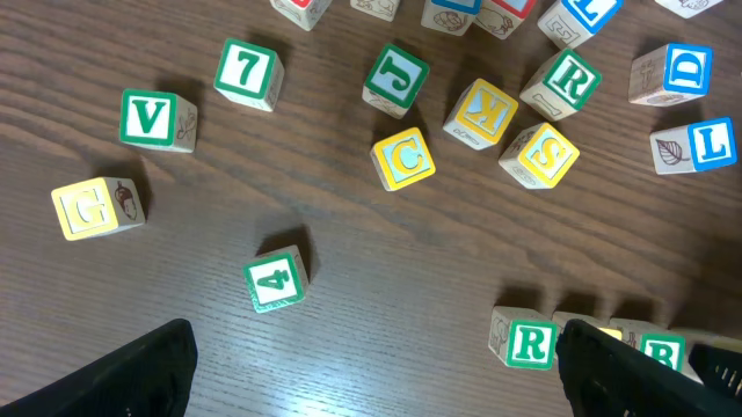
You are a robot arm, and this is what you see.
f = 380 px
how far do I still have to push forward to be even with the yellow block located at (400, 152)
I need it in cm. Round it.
14
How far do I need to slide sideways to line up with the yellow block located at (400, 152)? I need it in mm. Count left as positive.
-16
